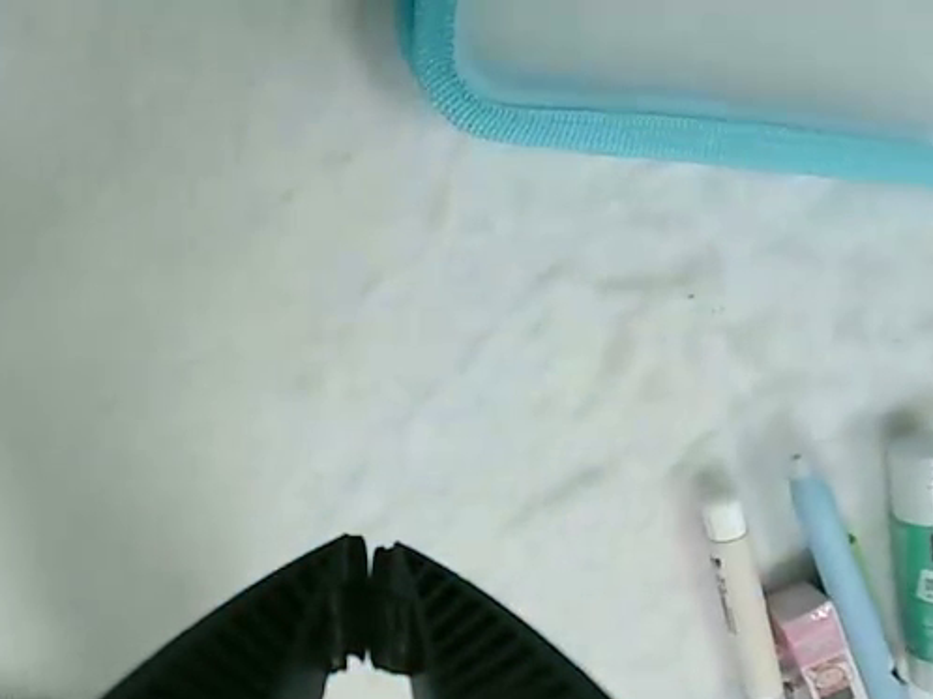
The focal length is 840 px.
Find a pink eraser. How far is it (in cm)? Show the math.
Pixel: (819, 671)
Endpoints: (799, 681), (854, 662)
Apparent span = √((854 − 799)² + (681 − 662)²) = 58 px
Actual span ≈ 1.8 cm
Depth = focal length × actual span ÷ apparent span = 840 × 1.8 ÷ 58 = 26.1 cm
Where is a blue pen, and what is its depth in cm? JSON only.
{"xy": [851, 628], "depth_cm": 25.3}
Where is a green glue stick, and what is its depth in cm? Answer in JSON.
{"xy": [932, 565], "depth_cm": 24.5}
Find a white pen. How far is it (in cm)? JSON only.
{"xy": [739, 628], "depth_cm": 25.1}
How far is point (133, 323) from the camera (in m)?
0.224
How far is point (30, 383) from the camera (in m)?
0.227
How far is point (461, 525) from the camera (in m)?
0.246
